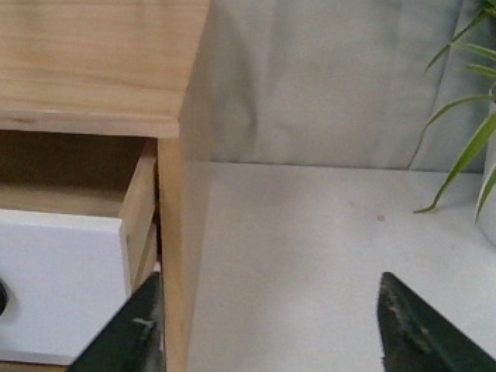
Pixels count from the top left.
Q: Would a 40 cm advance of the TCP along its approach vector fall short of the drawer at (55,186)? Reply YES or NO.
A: NO
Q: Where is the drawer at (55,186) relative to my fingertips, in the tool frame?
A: left by 4.4 in; down by 5.0 in; forward by 9.0 in
